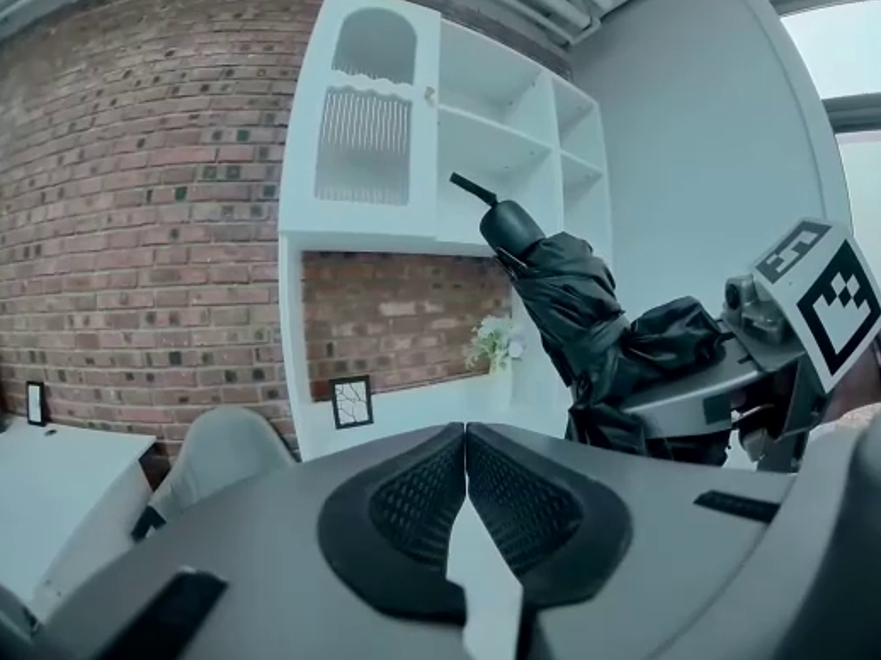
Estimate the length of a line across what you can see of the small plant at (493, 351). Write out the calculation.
Actual size ≈ 15.0 cm
Edges: (491, 370), (499, 318)
Size in pixels = √((499 − 491)² + (370 − 318)²) = 53 px
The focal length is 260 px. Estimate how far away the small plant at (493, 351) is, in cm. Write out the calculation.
Depth = focal length × actual size / size in pixels = 260 × 15.0 / 53 = 73.6 cm
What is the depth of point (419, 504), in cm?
7.4
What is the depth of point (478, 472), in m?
0.095
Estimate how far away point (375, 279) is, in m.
0.766
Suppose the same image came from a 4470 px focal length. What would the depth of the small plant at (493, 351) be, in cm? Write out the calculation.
Depth = focal length × actual size / size in pixels = 4470 × 15.0 / 53 = 1265.1 cm
